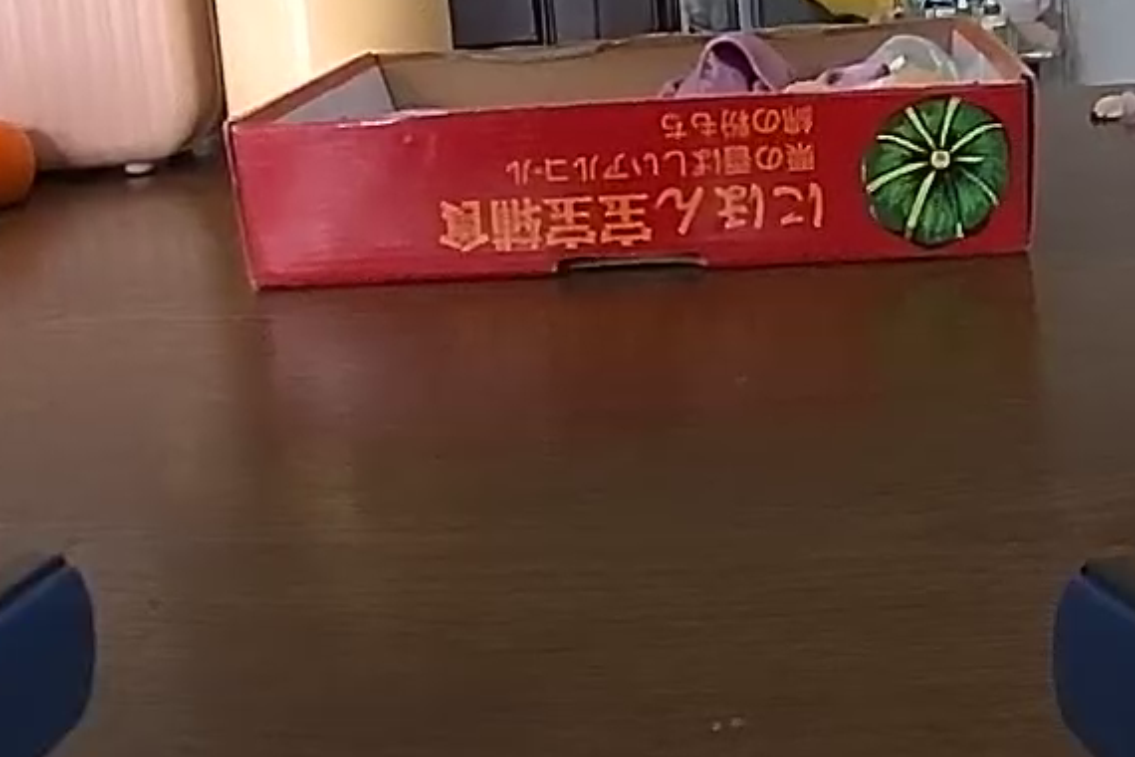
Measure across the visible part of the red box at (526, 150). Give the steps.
Real span ≈ 32.7 cm
Edge pixels: (228, 165), (1037, 126)
Apparent span = √((1037 − 228)² + (165 − 126)²) = 810 px
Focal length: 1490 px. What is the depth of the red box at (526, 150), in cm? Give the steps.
Depth = focal length × real span ÷ apparent span = 1490 × 32.7 ÷ 810 = 60.2 cm
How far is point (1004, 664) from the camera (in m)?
0.288
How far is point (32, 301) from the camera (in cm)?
63.4
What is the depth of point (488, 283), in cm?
60.4
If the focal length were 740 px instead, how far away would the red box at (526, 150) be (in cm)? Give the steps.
Depth = focal length × real span ÷ apparent span = 740 × 32.7 ÷ 810 = 29.9 cm
